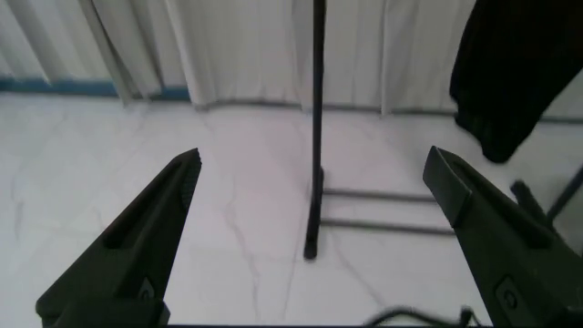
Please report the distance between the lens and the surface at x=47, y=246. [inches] Somewhere near 38 inches.
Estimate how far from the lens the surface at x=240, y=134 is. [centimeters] Around 145 centimeters.
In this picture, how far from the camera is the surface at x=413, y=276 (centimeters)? The surface at x=413, y=276 sits about 84 centimeters away.
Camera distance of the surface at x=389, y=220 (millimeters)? It's roughly 1010 millimeters from the lens.
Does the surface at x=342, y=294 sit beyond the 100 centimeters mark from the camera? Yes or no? No.
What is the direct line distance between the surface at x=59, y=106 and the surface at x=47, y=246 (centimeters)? About 113 centimeters.
